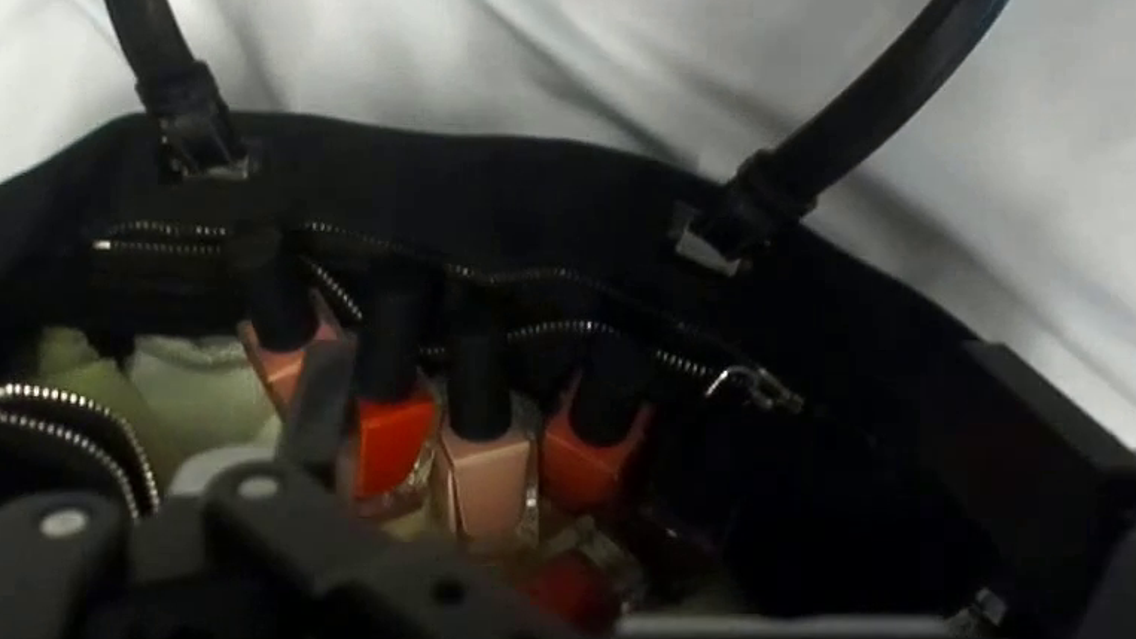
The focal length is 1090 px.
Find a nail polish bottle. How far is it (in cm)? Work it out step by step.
Location: (593, 438)
Edge pixels: (559, 411), (639, 444)
Apparent size = √((639 - 559)² + (444 - 411)²) = 87 px
True size ≈ 2.4 cm
Distance from the camera = focal length × true size / apparent size = 1090 × 2.4 / 87 = 30.1 cm
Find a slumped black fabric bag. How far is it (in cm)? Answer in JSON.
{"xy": [818, 364], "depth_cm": 27.9}
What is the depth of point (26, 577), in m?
0.100
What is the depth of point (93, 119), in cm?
35.8
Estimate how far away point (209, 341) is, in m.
0.334
